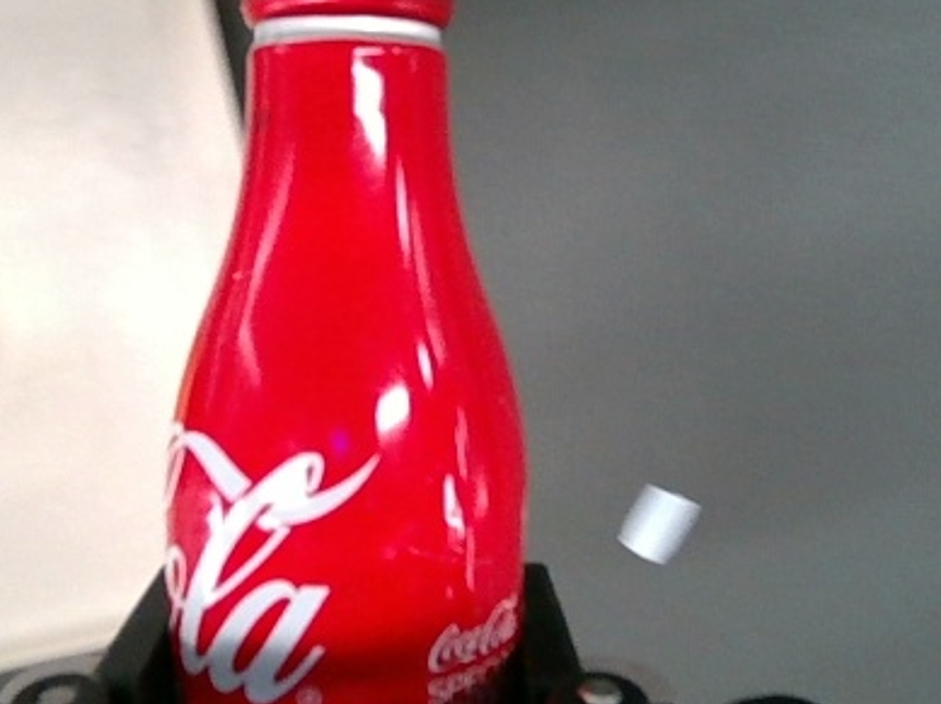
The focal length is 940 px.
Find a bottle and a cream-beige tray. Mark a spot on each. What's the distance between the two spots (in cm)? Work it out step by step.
Bottle: pixel (354, 434), depth: about 10.9 cm
Cream-beige tray: pixel (30, 146), depth: about 33.7 cm
Difference in the image plane: about 14.6 cm
Depth difference = 33.7 - 10.9 = 22.8 cm
Total distance = sqrt(difference in the image plane^2 + depth difference^2) = sqrt(14.6^2 + 22.8^2) = 27.1 cm
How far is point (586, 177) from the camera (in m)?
0.35
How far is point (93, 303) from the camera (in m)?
0.35
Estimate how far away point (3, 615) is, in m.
0.36
